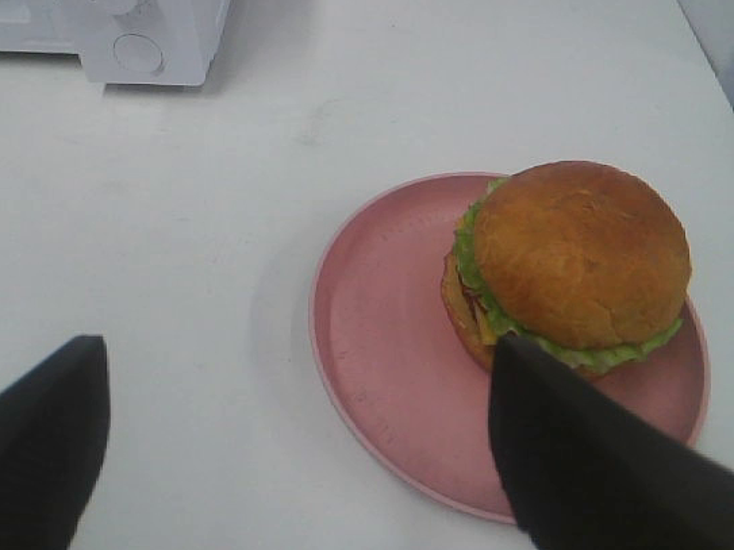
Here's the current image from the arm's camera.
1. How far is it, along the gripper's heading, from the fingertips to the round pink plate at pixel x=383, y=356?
About 22.6 cm
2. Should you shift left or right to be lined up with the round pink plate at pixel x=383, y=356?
Right
